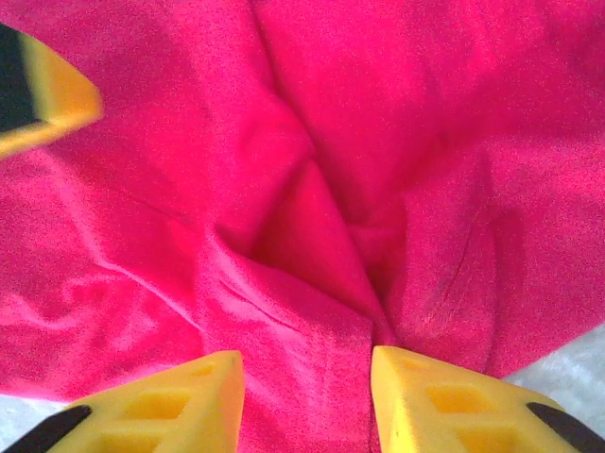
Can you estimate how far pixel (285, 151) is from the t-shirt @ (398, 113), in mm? approx 55 mm
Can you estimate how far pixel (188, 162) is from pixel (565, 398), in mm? approx 208 mm
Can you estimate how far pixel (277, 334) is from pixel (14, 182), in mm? approx 253 mm
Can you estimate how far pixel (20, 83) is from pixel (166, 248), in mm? approx 92 mm
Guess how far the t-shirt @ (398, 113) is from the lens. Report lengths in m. Its depth is about 0.169 m.
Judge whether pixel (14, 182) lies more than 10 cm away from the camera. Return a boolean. true
